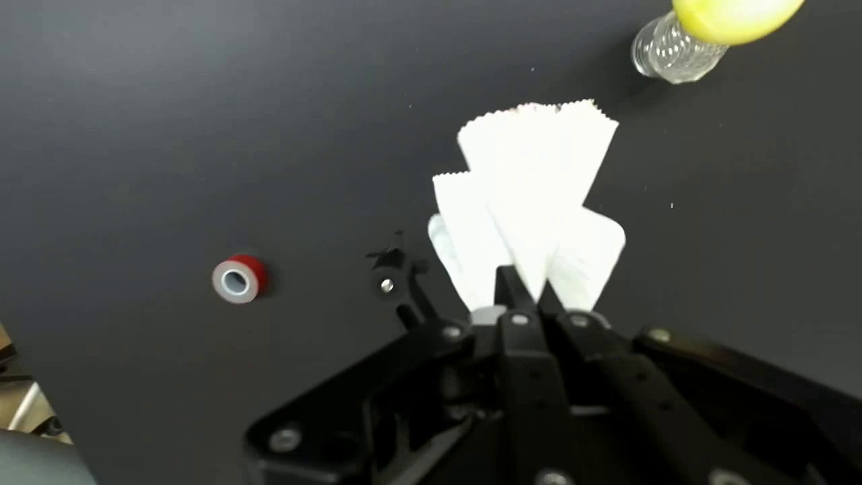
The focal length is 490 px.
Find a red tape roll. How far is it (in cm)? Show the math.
Position in the image: (240, 271)
Endpoints: (218, 294), (263, 264)
Apparent span = √((263 - 218)² + (294 - 264)²) = 54 px
Real span ≈ 6.0 cm
Distance = focal length · real span / apparent span = 490 · 6.0 / 54 = 54.4 cm
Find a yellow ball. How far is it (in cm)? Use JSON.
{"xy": [731, 22], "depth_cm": 28.5}
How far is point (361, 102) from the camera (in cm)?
48.9
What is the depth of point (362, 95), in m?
0.487
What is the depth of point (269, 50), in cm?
48.1
